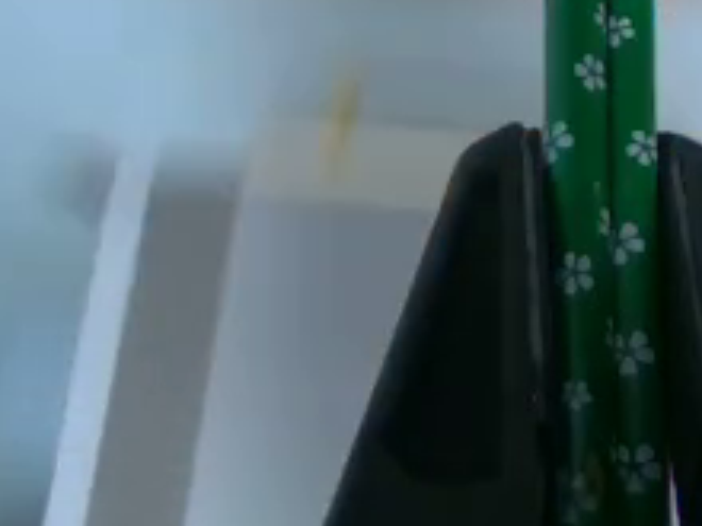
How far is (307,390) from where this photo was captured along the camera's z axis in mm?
624

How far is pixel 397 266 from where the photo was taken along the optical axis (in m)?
0.633

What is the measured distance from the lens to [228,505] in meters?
0.611

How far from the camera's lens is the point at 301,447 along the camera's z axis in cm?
61.6
